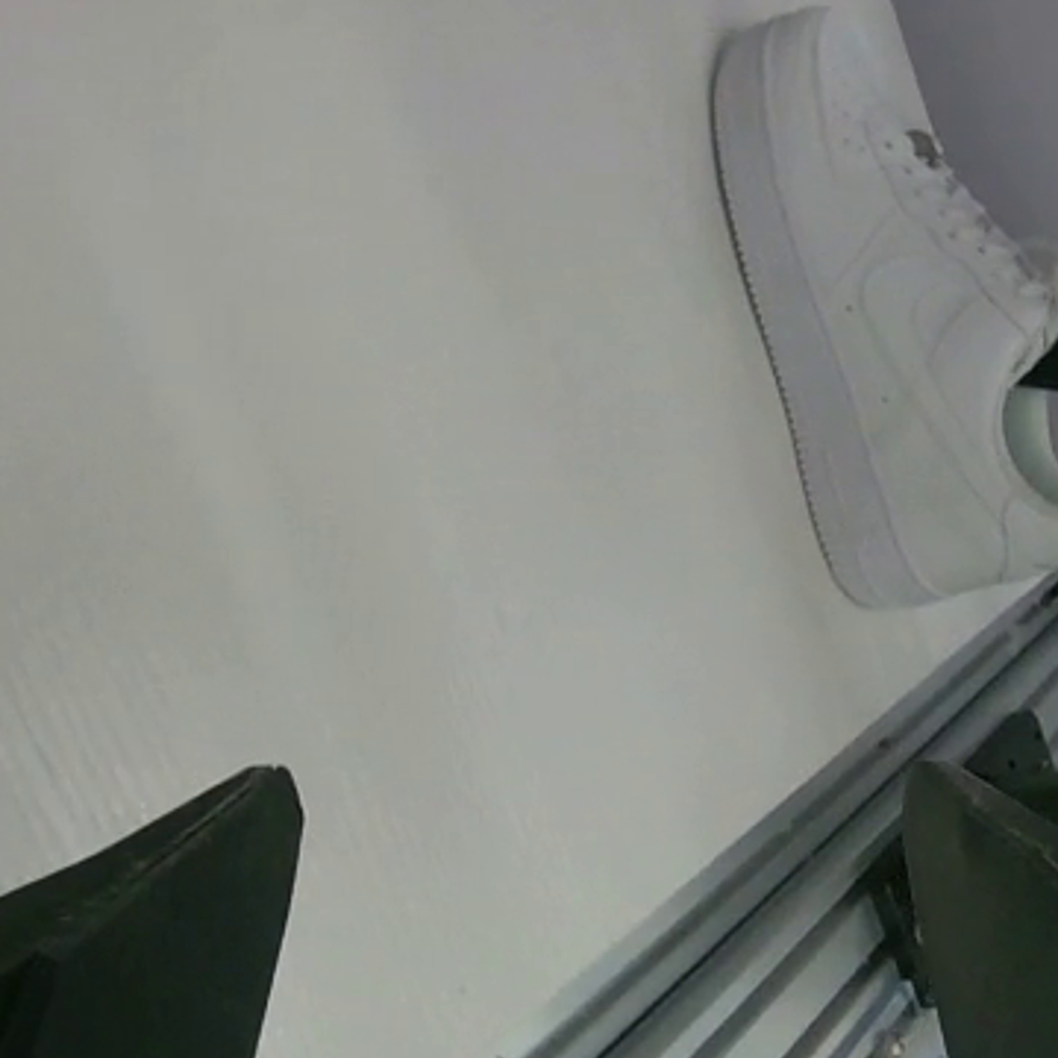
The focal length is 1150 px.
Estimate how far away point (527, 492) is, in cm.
38.8
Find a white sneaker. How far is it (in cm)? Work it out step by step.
Pixel: (903, 312)
Edge pixels: (828, 13), (986, 582)
Apparent size = √((986 - 828)² + (582 - 13)²) = 591 px
Real size ≈ 26.5 cm
Depth = focal length · real size / apparent size = 1150 · 26.5 / 591 = 51.6 cm
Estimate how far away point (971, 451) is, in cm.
47.2
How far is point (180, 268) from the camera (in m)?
0.305
